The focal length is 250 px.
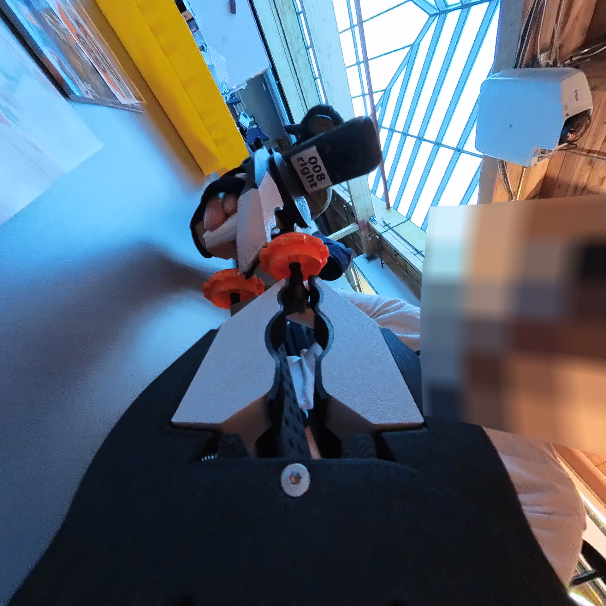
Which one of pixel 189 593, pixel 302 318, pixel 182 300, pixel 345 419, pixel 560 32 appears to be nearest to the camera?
pixel 189 593

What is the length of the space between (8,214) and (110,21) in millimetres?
502

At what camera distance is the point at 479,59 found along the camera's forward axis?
4090 mm

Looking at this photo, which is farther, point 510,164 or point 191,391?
point 510,164

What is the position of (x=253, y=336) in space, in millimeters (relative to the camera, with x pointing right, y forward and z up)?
(-18, 92, -12)

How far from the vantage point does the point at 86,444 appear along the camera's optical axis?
0.100m

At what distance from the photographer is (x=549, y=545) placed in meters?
0.286

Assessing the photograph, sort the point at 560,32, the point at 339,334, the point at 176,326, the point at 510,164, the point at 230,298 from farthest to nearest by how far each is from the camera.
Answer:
the point at 510,164 → the point at 560,32 → the point at 176,326 → the point at 230,298 → the point at 339,334

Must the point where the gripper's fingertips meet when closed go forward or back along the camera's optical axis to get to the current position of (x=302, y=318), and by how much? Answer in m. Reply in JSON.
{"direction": "forward", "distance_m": 0.325}

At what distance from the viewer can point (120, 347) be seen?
137 millimetres

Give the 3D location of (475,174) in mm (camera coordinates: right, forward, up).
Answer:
(3242, 4770, 2413)

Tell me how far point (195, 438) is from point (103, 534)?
2.1 cm

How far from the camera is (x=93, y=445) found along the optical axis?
0.337ft

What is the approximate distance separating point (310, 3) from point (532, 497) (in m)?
7.104

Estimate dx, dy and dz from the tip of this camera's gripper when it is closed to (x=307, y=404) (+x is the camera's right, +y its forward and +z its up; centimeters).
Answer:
(0.9, 27.2, -18.4)

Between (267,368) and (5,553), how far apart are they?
0.086 metres

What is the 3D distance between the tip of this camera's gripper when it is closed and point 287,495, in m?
0.116

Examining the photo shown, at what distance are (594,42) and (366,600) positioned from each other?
3456mm

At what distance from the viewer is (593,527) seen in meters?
2.935

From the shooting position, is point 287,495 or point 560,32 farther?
point 560,32

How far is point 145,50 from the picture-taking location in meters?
0.405

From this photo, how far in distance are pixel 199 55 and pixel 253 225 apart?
45.9cm

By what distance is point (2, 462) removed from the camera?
77 mm

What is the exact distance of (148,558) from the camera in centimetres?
4.1

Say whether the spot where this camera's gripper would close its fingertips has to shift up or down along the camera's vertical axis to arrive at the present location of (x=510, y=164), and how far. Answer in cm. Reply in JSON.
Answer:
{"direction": "up", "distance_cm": 132.1}

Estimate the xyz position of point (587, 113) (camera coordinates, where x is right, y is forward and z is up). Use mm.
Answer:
(1737, 1550, 1157)

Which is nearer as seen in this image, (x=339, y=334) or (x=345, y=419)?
(x=345, y=419)
